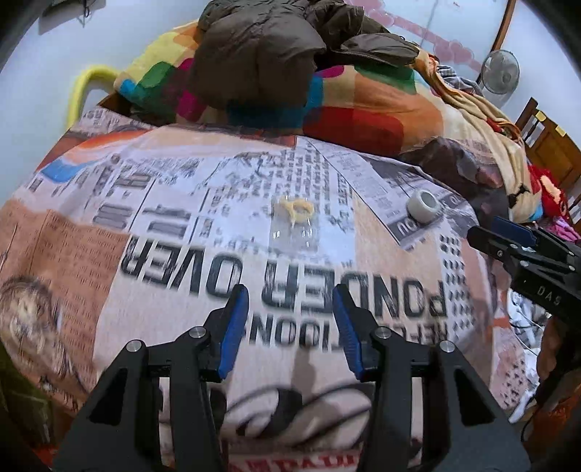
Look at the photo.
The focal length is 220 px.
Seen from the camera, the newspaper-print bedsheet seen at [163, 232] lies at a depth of 0.19 m.
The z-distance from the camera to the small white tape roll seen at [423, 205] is 0.22 m.
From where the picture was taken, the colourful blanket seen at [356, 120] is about 0.33 m away.
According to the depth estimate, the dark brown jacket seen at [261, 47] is 0.20 m from the camera.
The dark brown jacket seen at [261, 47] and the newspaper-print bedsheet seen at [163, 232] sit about 0.24 m from each other.
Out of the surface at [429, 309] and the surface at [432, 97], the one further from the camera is the surface at [432, 97].
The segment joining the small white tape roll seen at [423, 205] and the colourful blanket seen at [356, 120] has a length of 0.20 m.
